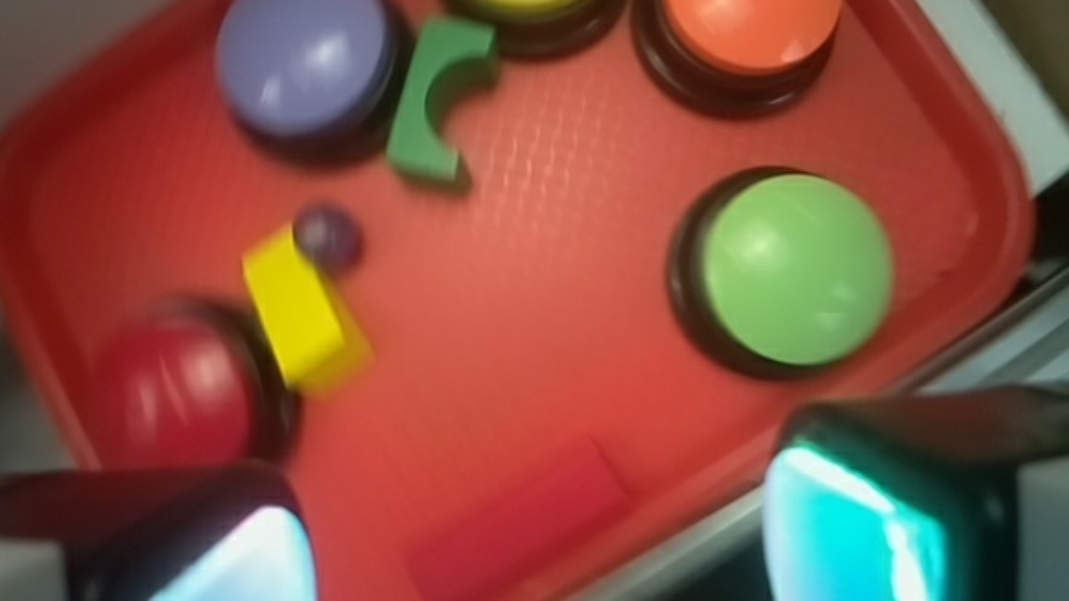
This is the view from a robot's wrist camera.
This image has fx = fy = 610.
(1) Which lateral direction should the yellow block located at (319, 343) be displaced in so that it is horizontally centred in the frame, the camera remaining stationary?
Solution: right
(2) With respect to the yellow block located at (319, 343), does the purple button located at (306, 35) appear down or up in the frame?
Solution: up
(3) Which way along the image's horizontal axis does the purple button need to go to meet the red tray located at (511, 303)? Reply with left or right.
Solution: right
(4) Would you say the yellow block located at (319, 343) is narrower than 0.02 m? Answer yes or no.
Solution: no
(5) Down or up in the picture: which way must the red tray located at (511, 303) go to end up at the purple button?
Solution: up
